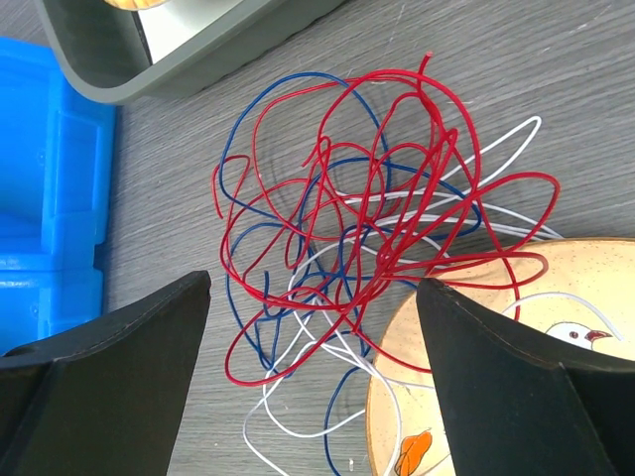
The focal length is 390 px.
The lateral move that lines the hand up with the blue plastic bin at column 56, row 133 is 17.9 centimeters to the left.
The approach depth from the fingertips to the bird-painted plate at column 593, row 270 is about 1.3 centimeters.
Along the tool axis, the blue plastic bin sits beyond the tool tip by 14.2 centimeters.
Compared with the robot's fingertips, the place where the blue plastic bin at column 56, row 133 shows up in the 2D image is higher.
